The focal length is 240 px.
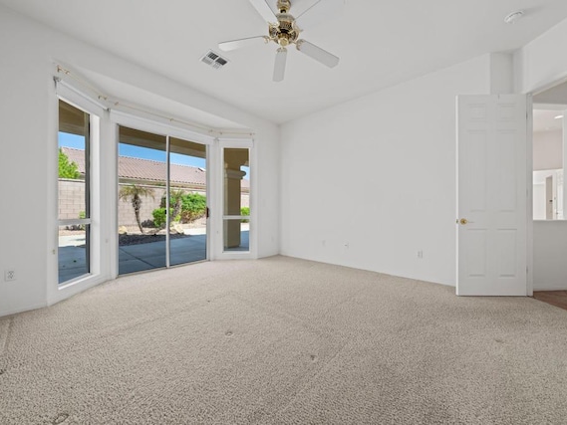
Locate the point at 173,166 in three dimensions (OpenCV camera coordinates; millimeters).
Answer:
(-2878, -1212, 6482)

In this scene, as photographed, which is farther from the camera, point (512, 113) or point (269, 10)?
point (512, 113)

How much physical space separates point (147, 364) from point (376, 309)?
2121 millimetres

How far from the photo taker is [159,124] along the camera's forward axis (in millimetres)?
4241

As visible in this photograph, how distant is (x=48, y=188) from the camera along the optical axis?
108 inches

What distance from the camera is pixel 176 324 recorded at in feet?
7.47

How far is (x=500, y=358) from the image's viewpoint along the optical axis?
5.40ft

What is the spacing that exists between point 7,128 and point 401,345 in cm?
416

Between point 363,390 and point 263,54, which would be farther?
point 263,54

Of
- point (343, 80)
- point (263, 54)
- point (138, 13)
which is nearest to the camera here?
point (138, 13)

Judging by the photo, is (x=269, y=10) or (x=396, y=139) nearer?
(x=269, y=10)

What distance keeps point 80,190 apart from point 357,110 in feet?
14.9

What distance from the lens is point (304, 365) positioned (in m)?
1.64

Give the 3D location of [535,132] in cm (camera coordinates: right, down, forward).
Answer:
(545, -172, 492)

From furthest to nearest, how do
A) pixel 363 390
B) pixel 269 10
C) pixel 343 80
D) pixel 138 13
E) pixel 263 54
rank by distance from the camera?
1. pixel 343 80
2. pixel 263 54
3. pixel 138 13
4. pixel 269 10
5. pixel 363 390

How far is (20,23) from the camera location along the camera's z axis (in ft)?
8.39

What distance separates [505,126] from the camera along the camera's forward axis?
9.31 ft

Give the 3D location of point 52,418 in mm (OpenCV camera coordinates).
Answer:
(-1164, 1044, 1267)

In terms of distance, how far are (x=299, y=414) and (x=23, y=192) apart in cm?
332

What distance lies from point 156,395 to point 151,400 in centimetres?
4

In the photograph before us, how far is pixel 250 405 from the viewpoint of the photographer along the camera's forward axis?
1.31m

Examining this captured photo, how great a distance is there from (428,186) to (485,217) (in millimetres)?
812

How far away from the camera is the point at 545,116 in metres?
4.14
